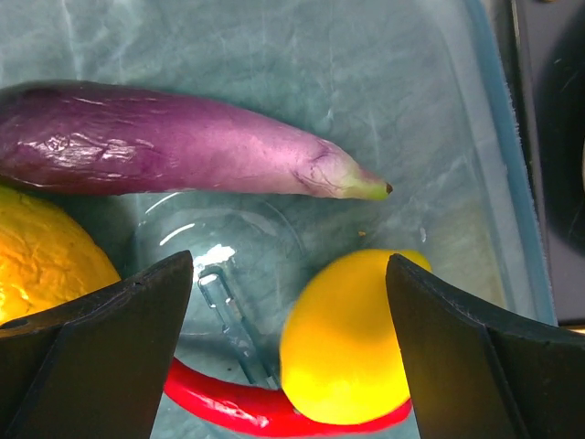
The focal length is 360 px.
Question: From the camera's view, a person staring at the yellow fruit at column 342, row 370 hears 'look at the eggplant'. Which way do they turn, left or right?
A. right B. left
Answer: B.

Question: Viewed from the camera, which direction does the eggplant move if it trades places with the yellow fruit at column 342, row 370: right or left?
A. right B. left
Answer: A.

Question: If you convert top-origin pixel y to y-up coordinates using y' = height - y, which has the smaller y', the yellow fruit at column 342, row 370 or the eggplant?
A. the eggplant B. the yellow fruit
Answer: B.

